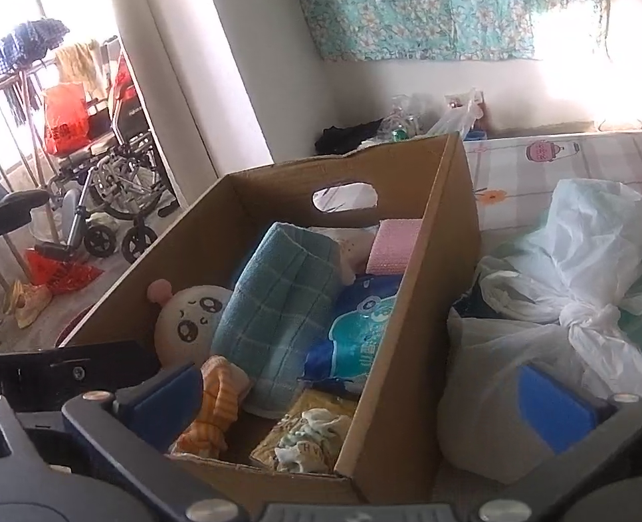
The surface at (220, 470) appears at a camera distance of 24 cm.
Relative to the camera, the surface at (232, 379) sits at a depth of 39 cm.
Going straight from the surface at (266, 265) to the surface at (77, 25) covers 282 cm.
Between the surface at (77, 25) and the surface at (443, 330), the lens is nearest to the surface at (443, 330).
